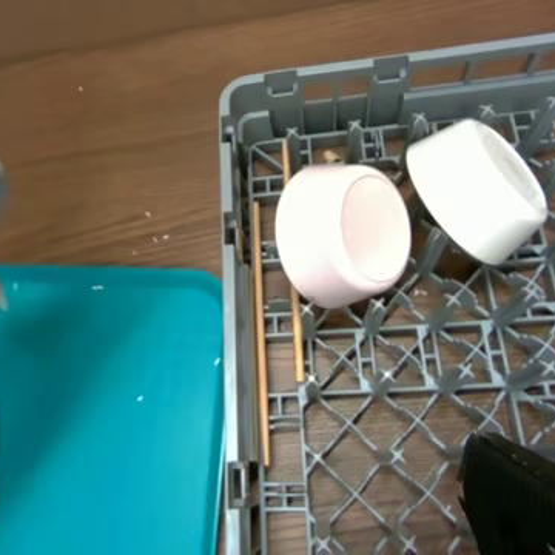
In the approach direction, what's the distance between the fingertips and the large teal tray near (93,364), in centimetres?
33.2 centimetres
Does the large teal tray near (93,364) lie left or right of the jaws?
left
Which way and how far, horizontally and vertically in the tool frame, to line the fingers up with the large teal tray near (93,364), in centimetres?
13.2 centimetres to the left and 20.9 centimetres down
